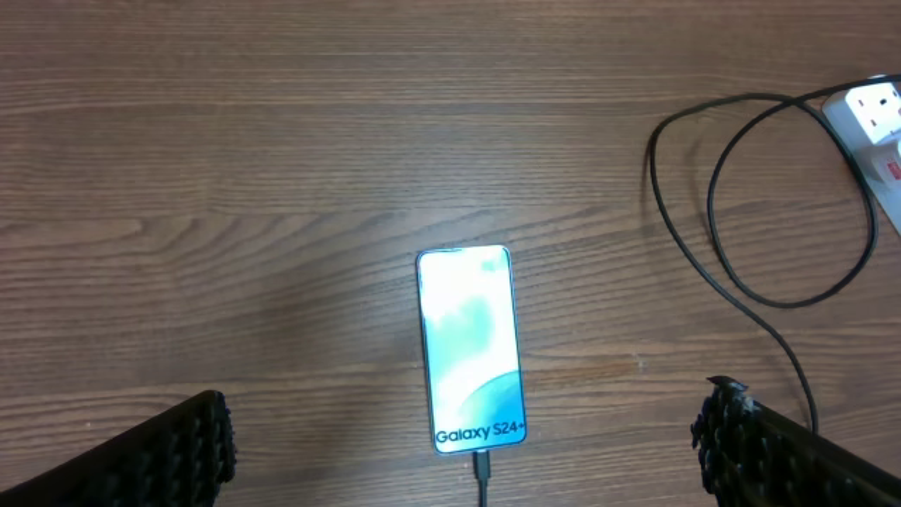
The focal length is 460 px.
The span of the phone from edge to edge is 74mm.
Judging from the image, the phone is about 156mm long.
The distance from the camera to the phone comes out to 365mm.
